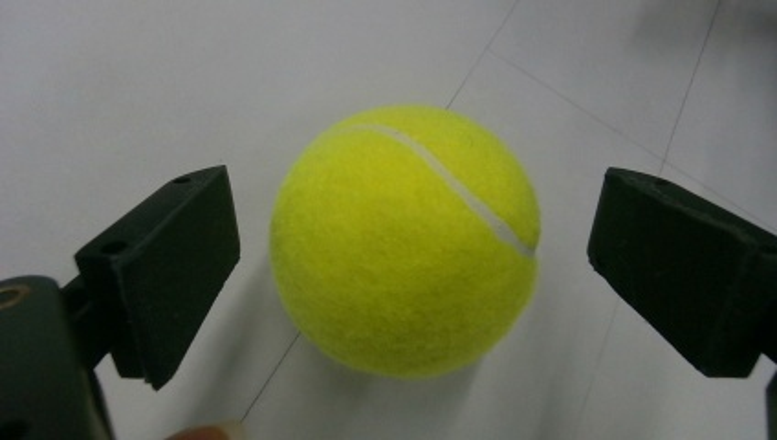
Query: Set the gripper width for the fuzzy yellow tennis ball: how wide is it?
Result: 5.6 cm wide.
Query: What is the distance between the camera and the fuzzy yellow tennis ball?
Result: 7.0 cm or so.
